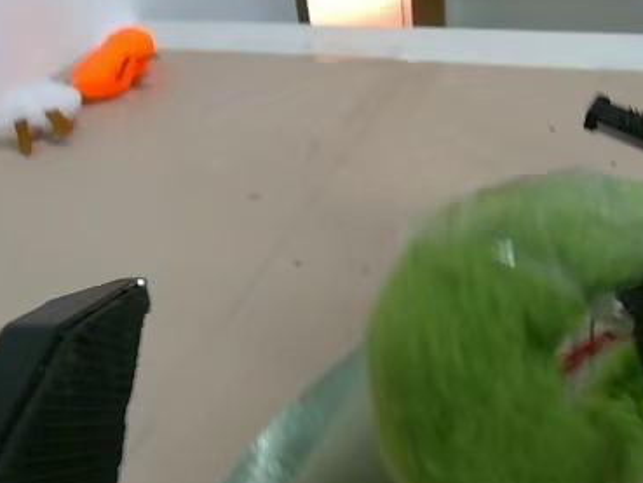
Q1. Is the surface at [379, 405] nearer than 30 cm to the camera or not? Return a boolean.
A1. True

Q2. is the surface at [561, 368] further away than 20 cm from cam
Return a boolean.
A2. False

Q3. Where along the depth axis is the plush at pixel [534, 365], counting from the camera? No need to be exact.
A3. 10 cm.

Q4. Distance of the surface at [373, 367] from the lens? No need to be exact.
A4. 11 cm.

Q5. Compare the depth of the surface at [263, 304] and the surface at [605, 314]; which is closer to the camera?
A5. The surface at [605, 314].

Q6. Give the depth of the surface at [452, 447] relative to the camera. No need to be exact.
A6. 10 cm.

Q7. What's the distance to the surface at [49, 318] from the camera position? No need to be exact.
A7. 8 cm.

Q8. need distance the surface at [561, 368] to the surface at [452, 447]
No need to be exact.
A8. 2 cm.

